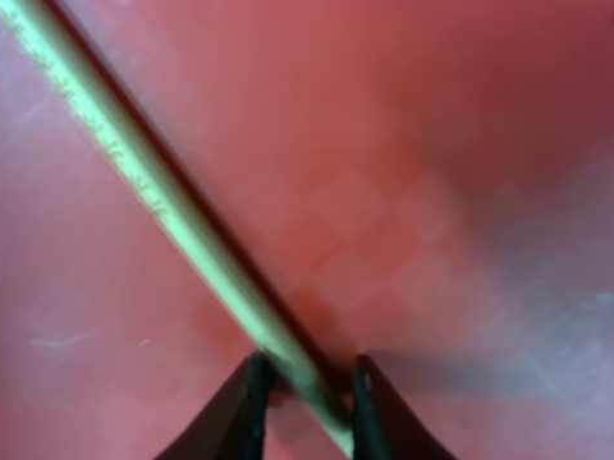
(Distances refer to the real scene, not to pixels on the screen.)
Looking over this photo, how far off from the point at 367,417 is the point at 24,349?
0.077 metres

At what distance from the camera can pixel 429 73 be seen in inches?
3.24

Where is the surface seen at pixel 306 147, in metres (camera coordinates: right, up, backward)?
(0.000, 0.017, -0.085)

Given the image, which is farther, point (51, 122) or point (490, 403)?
point (490, 403)

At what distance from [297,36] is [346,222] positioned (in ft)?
0.125

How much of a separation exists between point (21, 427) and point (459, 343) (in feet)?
0.345

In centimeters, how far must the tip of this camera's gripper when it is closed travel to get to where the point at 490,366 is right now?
4.5

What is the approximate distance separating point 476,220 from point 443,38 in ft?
0.125

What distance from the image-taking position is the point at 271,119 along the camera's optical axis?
0.272 feet

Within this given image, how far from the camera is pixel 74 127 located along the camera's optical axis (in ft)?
0.267

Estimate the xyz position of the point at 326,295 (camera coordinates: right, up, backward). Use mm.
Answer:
(4, -15, -93)

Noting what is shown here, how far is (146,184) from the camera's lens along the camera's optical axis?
0.272 feet

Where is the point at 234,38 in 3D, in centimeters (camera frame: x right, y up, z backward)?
(-1.4, 3.6, -7.9)

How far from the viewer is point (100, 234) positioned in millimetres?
87

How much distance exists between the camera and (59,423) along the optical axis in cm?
9.7

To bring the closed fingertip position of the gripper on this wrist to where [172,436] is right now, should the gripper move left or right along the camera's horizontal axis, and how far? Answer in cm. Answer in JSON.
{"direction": "left", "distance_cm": 3.2}

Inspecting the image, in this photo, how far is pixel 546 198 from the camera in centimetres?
9.0

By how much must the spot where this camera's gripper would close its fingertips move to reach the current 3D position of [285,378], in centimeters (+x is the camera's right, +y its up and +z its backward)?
(-0.5, 0.0, 0.1)

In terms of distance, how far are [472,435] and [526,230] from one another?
5.4 cm

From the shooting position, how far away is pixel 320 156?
0.279ft

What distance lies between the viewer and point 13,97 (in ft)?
0.261

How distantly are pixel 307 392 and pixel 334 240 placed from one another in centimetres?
3.5
